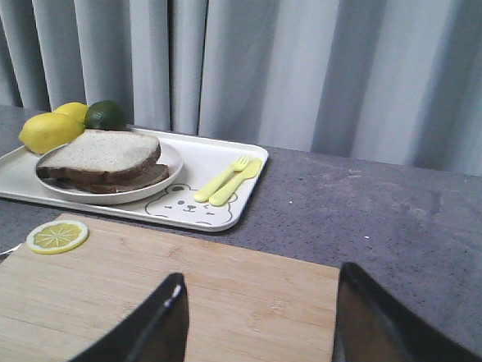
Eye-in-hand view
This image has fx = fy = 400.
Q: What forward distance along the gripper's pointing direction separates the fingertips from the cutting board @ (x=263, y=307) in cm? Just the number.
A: 20.7
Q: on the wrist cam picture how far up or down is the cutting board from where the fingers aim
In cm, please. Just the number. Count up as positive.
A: -15.9
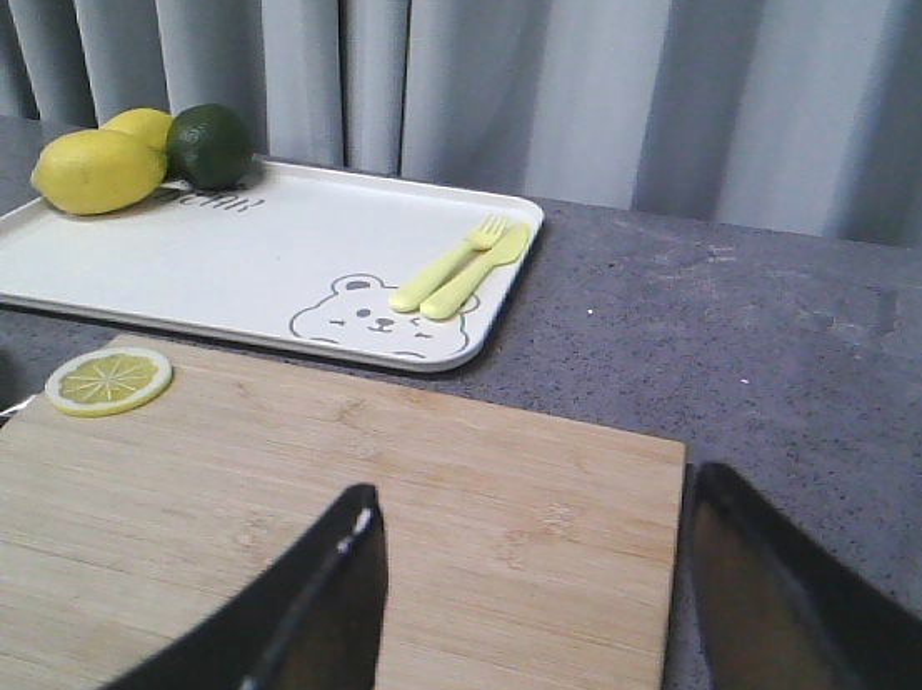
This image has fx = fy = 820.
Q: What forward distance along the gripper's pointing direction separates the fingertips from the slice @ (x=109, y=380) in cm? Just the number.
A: 29.0
